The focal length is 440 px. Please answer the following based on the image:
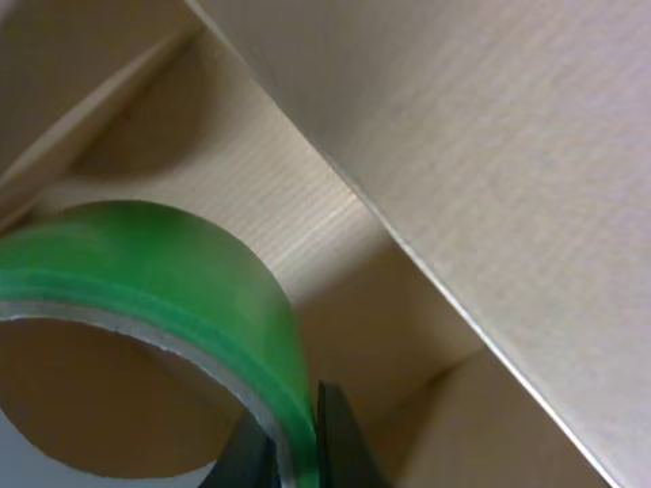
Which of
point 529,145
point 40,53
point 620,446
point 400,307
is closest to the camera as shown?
point 529,145

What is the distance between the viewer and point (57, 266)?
6.4 cm

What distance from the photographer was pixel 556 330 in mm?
103

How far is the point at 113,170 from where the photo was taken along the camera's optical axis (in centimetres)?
17.2

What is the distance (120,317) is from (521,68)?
83 mm

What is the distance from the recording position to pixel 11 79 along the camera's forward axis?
6.18 inches

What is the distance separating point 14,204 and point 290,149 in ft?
0.387

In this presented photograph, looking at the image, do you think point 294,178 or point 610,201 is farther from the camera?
point 294,178

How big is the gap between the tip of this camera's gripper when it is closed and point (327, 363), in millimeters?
120

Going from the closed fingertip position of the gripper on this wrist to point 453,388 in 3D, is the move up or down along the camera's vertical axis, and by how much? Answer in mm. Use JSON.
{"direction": "down", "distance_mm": 33}

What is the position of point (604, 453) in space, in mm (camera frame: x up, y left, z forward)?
(-54, -71, 116)

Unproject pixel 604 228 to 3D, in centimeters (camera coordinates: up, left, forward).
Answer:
(0.3, -5.9, 9.7)

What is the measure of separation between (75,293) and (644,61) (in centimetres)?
11.0

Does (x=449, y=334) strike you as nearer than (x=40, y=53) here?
No

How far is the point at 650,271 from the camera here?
10.1 centimetres

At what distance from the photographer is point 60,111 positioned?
162 mm

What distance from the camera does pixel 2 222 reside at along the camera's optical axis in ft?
0.582

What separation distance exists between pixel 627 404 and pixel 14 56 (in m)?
0.222

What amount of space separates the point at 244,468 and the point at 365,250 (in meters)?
0.136

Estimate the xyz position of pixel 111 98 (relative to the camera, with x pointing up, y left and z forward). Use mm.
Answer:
(55, 81, 161)

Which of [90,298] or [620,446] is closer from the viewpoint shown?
[90,298]

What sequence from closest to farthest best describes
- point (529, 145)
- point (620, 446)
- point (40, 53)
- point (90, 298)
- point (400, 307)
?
point (90, 298)
point (529, 145)
point (620, 446)
point (40, 53)
point (400, 307)

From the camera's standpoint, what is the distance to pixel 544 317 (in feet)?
0.335

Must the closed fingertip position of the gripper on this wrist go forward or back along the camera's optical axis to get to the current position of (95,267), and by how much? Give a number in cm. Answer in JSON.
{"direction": "back", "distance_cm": 2.8}

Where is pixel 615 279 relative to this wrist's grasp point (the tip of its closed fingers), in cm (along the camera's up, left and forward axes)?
(2.7, -7.0, 0.6)

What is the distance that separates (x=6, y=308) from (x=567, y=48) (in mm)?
106

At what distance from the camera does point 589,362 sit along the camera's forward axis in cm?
10.7
